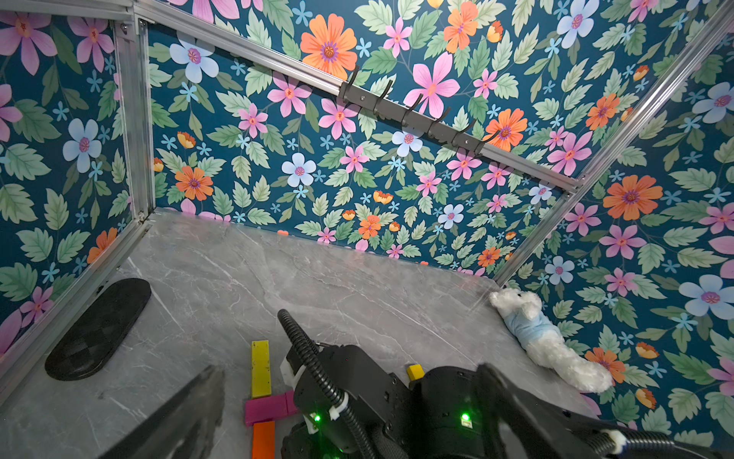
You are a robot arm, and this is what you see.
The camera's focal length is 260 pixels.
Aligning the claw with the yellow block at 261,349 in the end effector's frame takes 6 in to the left and 11 in down.
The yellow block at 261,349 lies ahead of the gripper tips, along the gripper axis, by 10 in.
